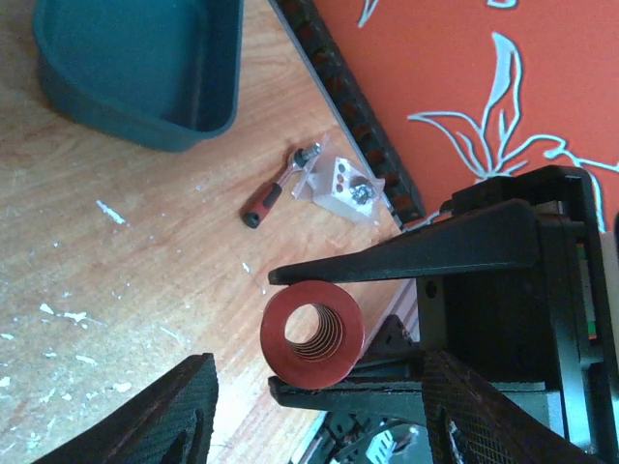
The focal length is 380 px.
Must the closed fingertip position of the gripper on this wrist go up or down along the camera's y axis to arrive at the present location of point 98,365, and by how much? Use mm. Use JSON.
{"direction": "down", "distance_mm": 66}

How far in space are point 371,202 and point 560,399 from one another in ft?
1.374

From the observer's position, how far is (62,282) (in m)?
0.284

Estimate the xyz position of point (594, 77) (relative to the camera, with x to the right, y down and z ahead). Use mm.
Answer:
(356, -203, 476)

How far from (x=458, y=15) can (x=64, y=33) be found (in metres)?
0.478

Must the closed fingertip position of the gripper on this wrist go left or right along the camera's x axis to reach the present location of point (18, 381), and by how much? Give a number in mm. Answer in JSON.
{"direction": "left", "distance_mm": 202}

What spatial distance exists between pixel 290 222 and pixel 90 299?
235 mm

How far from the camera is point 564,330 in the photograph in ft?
0.359

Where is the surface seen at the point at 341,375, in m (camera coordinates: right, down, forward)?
(0.007, 0.038, 0.104)

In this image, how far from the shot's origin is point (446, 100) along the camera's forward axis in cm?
58.2

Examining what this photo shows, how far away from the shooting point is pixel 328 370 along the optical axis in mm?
104

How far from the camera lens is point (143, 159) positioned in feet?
1.167

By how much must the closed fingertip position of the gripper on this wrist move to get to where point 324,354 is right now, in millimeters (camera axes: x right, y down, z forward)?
(2, 0, 13)

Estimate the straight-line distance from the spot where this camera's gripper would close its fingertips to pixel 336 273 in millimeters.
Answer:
27

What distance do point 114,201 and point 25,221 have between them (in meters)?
0.067

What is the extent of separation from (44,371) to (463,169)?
60.2 cm

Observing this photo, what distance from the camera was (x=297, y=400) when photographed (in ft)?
0.346

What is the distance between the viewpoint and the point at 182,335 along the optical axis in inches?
13.27

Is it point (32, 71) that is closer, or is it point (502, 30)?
point (32, 71)

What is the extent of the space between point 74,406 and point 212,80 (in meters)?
0.329

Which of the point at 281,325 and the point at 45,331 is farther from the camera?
the point at 45,331

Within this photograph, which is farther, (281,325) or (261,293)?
(261,293)

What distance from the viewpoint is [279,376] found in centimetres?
10.3

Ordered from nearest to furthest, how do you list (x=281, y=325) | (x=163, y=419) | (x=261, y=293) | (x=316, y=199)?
(x=163, y=419)
(x=281, y=325)
(x=261, y=293)
(x=316, y=199)

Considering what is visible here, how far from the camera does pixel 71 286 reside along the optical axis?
288 mm

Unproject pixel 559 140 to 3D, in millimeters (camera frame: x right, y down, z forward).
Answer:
(345, -136, 529)

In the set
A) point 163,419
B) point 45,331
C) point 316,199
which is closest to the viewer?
point 163,419
